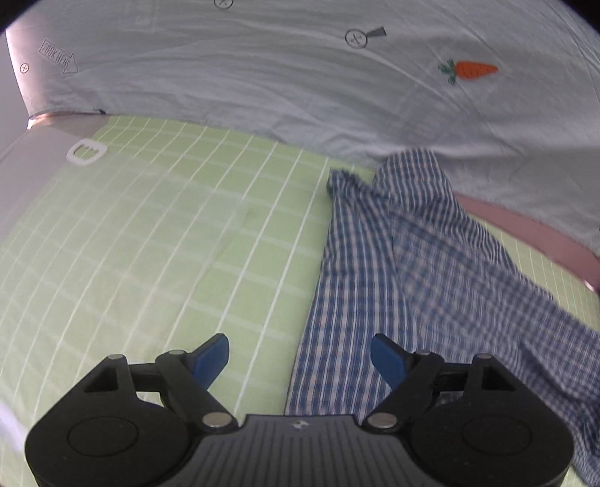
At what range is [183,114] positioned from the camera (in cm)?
37.6

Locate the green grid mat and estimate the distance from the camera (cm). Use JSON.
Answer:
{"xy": [266, 271], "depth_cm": 27.1}

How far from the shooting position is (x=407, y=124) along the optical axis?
0.312 meters

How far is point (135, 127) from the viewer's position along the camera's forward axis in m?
0.364

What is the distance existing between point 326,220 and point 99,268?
0.262 metres

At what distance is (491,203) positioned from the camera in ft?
1.156

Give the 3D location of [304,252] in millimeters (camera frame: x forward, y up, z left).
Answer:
(289, 20, -8)

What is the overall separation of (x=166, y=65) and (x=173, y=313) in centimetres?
39.7

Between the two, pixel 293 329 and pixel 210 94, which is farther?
pixel 210 94

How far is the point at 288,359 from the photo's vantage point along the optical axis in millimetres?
233

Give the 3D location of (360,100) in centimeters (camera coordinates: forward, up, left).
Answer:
(31.0, 22.6, -8.5)

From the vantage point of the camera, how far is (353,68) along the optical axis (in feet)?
0.904

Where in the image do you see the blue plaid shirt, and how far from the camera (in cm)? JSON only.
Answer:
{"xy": [379, 284], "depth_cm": 23.4}

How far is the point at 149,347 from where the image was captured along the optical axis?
217mm

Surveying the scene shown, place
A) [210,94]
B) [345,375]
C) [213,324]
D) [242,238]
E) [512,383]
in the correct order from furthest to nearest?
[210,94] > [242,238] > [213,324] > [345,375] > [512,383]

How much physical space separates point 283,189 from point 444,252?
20.2cm

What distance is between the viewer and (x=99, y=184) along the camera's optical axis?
298 mm

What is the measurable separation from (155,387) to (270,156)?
0.338 metres

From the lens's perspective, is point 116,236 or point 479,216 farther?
point 479,216
